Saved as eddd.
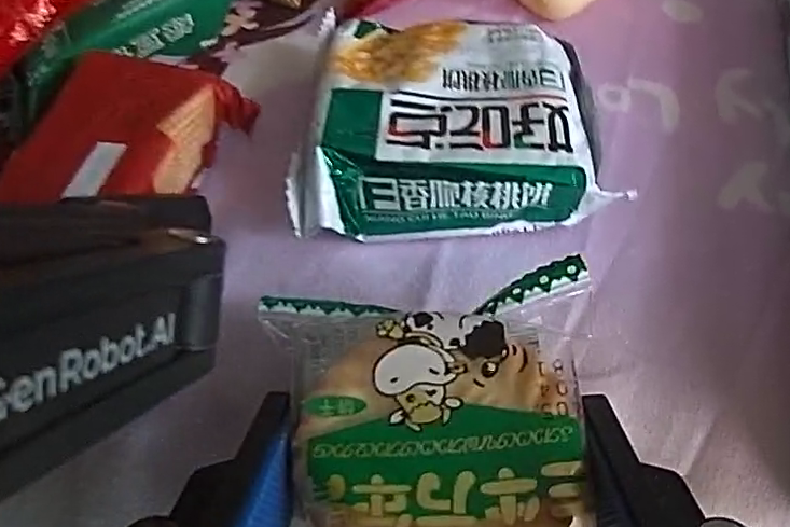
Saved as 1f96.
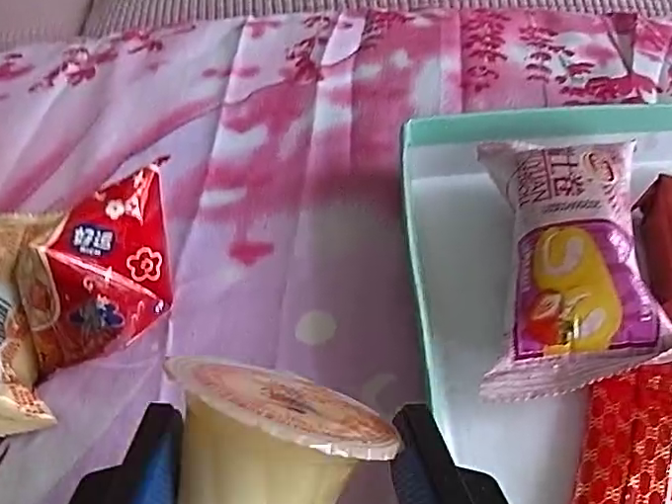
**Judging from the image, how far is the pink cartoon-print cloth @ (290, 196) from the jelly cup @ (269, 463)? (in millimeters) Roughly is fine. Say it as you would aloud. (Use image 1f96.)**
one hundred seventy-one millimetres

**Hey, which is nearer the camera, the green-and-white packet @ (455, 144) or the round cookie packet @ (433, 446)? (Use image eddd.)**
the round cookie packet

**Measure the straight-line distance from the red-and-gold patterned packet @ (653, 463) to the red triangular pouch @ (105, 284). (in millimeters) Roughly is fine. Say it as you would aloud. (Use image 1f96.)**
one hundred eighty-four millimetres

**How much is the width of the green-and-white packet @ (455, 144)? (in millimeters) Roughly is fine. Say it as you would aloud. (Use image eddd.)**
sixty-one millimetres

